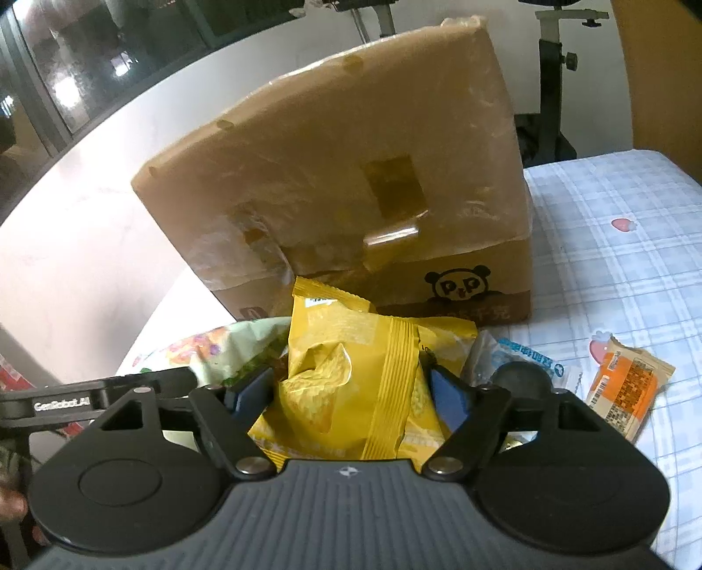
Do you think the yellow bag near column 356, row 386 or the cardboard box near column 351, row 176 is closer to the camera?
Options: the cardboard box | the yellow bag
Answer: the yellow bag
camera to pixel column 281, row 298 distance pls
Options: 128 millimeters | 277 millimeters | 602 millimeters
Answer: 277 millimeters
Estimate how far pixel column 182, row 361 lies from the blue sachet near column 527, row 355 in the physical scene.
Options: 2251 millimeters | 1066 millimeters | 505 millimeters | 239 millimeters
Answer: 239 millimeters
How far does the camera sit from the blue sachet near column 527, row 355?
Options: 202 millimeters | 96 millimeters
Answer: 202 millimeters
Please identify which of pixel column 441, row 181 and pixel column 238, row 451 is nearest the camera.
Options: pixel column 441, row 181 | pixel column 238, row 451
Answer: pixel column 238, row 451
